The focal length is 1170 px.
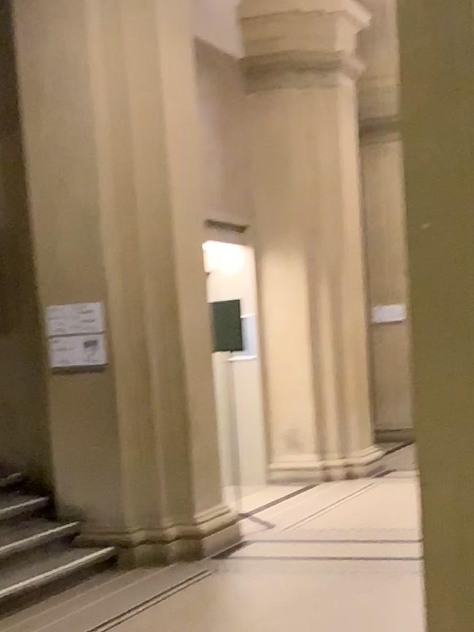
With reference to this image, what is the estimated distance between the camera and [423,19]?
225 centimetres

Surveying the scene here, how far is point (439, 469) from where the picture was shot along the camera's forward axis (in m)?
2.17

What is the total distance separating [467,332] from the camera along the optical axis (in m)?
2.16

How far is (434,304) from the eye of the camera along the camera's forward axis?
2.20m

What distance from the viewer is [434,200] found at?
2.21 m
